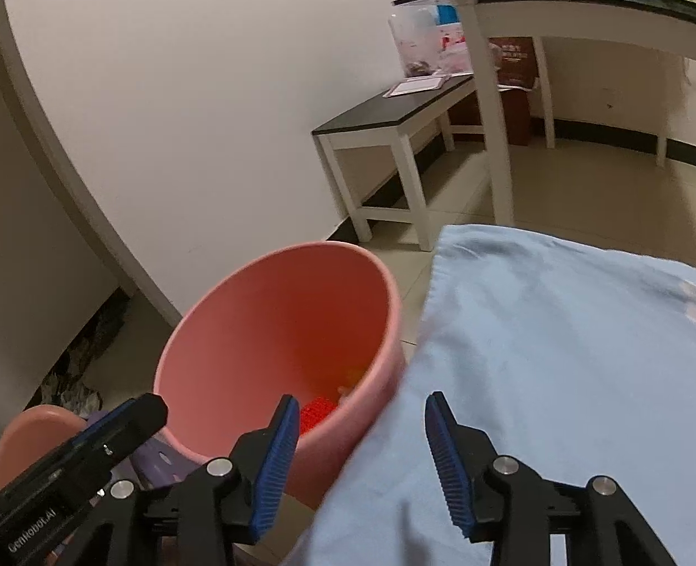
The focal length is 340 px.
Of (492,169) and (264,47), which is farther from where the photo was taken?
(264,47)

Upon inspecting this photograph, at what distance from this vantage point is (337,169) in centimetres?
107.4

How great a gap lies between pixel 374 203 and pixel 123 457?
4.173 ft

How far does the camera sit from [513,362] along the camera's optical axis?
0.654 feet

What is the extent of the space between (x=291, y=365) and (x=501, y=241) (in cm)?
27.5

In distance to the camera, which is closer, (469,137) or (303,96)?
(303,96)

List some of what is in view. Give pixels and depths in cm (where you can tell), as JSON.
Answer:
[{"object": "pink bucket", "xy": [234, 328], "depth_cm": 35.0}, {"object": "light blue cloth", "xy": [562, 373], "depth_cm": 18.1}, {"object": "long glass-topped table", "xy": [617, 3]}]

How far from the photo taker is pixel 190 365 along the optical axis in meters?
0.302

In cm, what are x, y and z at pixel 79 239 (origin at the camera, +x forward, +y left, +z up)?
(141.9, 144.7, 27.6)

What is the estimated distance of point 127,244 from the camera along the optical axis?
0.648 m

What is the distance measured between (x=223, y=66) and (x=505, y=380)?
92.6 cm

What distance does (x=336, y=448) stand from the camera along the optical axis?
0.190 meters

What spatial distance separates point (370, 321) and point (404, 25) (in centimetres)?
148.7

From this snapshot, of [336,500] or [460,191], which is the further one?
[460,191]

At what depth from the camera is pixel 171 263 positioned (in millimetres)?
743

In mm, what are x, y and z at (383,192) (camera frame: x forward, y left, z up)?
(1348, -140, 367)

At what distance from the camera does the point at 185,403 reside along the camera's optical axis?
27.4 cm

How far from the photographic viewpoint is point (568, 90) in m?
1.252
